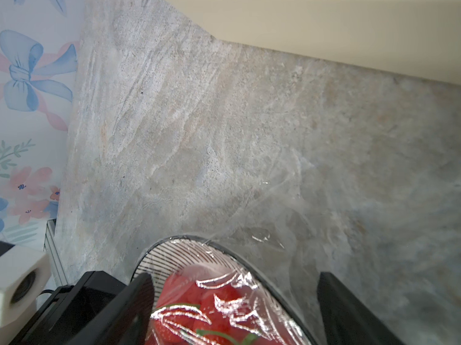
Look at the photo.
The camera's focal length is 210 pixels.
Question: From the jaws, how far left or right is the plastic wrap at 218,307?
Answer: 0.014 m left

Question: Based on the wrist camera, what up or down move of the end effector aligns it with the plastic wrap at 218,307?
Options: 0.042 m down | 0.042 m up
Answer: 0.042 m down

Question: find the forward offset of the plastic wrap at 218,307 from the fingertips along the gripper's axis
Options: 0.027 m | 0.015 m
Answer: 0.015 m

